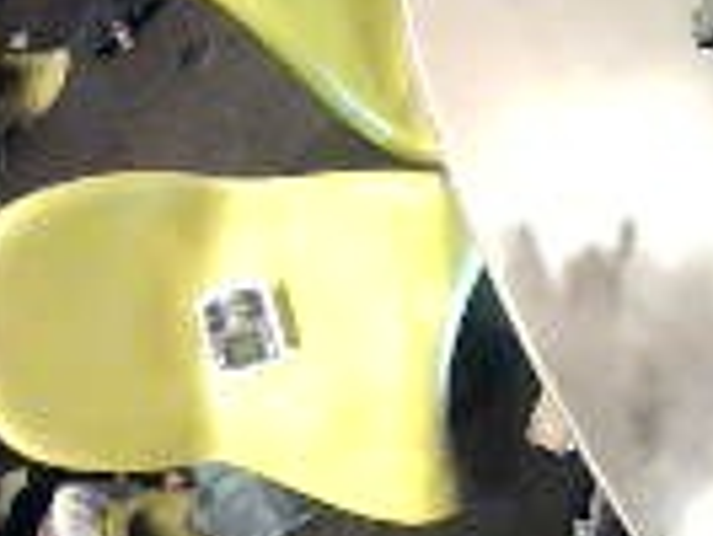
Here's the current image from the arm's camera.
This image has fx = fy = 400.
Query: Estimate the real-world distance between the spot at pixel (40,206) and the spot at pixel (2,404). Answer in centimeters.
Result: My estimate is 26.7 cm.
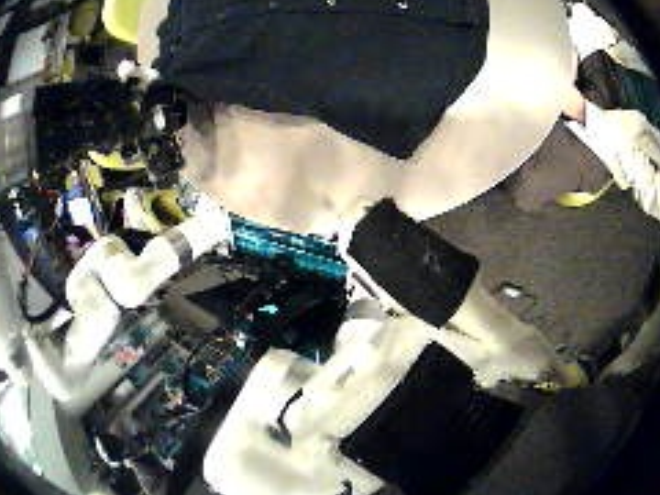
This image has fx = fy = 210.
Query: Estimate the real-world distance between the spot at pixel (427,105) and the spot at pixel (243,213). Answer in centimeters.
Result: My estimate is 36.7 cm.
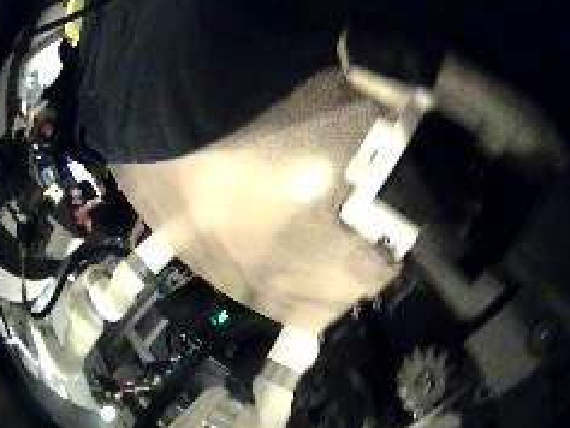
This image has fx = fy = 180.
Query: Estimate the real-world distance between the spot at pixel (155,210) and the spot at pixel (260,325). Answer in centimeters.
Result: My estimate is 39.0 cm.
